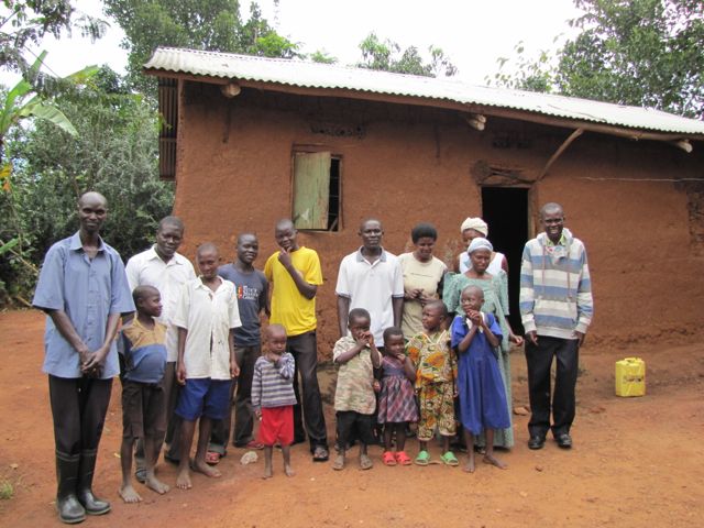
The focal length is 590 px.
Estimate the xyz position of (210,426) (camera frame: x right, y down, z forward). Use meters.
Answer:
(-0.94, 1.08, 3.92)

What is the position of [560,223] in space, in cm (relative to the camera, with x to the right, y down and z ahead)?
(150, -29, 425)

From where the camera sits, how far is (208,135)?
556 centimetres

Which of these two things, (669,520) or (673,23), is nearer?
(669,520)

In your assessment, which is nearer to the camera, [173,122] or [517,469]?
[517,469]

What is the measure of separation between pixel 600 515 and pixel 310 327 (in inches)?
85.8

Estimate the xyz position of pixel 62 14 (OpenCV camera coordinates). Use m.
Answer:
(-3.89, -3.34, 7.93)

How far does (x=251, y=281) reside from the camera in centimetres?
438

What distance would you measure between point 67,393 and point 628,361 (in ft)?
17.1

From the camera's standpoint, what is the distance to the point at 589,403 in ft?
19.0

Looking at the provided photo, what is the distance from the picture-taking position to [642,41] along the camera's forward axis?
12812 mm

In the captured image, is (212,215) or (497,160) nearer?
(212,215)

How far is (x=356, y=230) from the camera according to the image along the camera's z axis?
603 centimetres

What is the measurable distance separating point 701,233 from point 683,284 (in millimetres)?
743

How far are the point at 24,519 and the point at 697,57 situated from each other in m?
13.7

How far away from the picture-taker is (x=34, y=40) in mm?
8031

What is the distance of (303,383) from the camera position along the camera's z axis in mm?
4281

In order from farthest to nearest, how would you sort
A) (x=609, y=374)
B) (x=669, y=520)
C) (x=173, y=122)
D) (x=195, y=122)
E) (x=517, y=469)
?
(x=173, y=122), (x=609, y=374), (x=195, y=122), (x=517, y=469), (x=669, y=520)

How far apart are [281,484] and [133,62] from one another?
1819cm

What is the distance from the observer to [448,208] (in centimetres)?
636

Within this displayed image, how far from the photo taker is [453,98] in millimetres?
5910

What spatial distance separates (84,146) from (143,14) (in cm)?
772

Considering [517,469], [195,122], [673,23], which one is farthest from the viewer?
[673,23]
